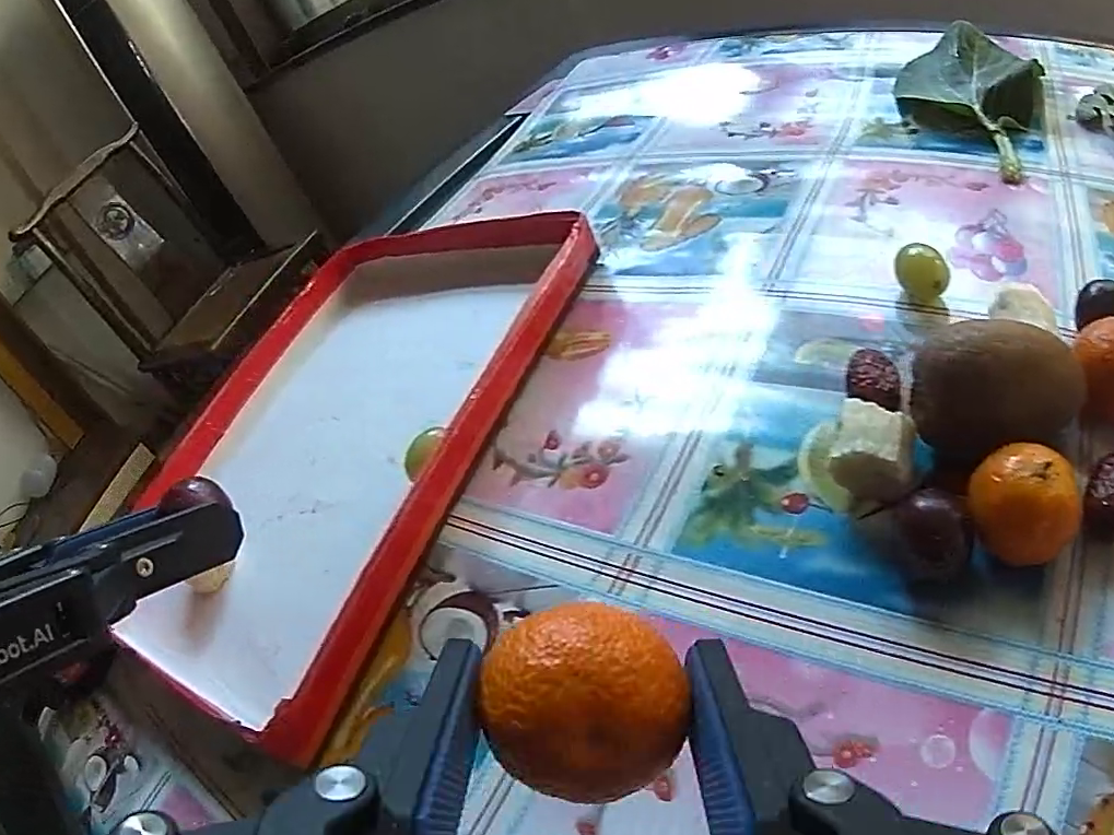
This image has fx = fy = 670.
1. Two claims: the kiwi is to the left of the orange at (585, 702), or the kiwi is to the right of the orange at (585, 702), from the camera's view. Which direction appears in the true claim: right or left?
Right
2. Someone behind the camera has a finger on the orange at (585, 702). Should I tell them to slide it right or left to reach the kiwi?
Right
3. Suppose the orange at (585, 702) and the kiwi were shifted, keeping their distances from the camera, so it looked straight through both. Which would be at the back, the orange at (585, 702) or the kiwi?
The kiwi
